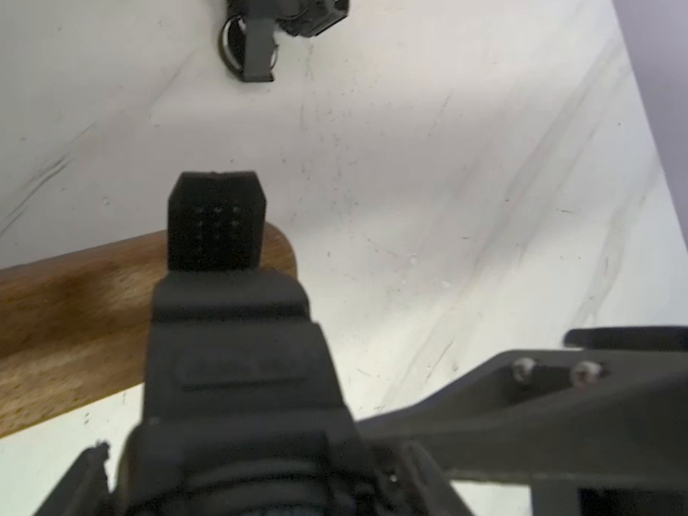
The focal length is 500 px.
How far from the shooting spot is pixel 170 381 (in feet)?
0.247

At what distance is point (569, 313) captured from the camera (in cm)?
50.2

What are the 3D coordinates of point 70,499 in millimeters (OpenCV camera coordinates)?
(-38, 31, 67)

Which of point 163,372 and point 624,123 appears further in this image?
point 624,123

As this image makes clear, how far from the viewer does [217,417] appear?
72 millimetres

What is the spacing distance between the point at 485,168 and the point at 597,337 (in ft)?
0.981

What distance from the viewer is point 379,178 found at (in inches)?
14.67

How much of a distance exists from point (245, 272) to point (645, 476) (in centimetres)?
8.4

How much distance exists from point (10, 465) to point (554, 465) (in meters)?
0.224

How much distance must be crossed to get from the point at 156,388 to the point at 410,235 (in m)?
0.323

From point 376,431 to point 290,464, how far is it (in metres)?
0.048

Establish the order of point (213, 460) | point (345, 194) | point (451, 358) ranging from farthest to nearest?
point (451, 358)
point (345, 194)
point (213, 460)

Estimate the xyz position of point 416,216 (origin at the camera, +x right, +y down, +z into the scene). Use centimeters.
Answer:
(5.1, -3.1, 39.2)

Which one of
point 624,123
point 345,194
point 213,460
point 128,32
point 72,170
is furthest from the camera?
point 624,123

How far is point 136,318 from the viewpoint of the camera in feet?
0.573

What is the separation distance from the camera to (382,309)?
364 mm

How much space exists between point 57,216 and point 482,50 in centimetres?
38.6

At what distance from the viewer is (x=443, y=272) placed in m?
0.405

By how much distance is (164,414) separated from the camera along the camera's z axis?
0.071 meters

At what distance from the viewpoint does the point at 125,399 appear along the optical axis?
0.250 metres

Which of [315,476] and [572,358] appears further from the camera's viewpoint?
[572,358]

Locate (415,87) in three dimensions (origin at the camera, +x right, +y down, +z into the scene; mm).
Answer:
(54, -130, 405)

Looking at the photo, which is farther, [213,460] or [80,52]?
[80,52]
